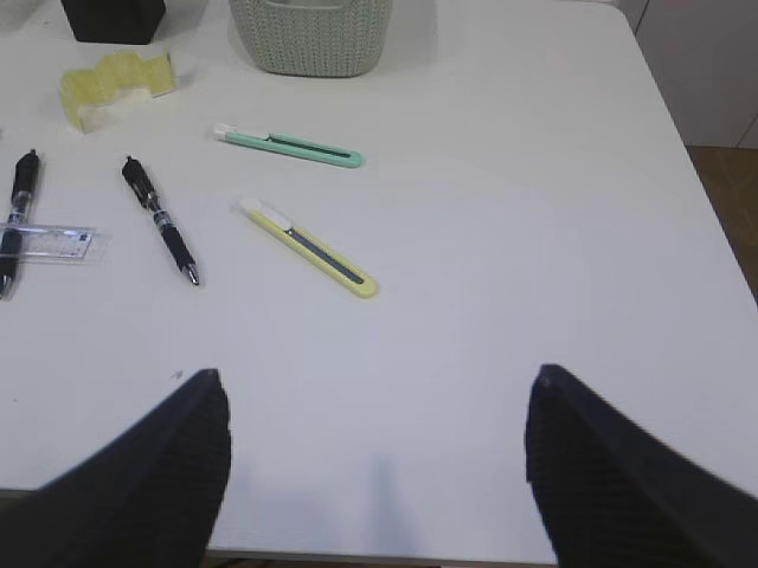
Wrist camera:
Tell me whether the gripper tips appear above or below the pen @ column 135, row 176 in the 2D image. The gripper tips appear below the pen @ column 135, row 176 in the 2D image.
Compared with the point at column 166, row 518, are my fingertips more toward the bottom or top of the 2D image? The fingertips are closer to the top edge than the point at column 166, row 518.
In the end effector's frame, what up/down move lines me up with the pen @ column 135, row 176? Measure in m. Shift 0.055 meters down.
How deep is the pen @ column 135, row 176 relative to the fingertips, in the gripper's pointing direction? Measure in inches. Around 13.6 inches forward.
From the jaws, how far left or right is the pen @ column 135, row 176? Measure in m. Maybe 0.180 meters left.
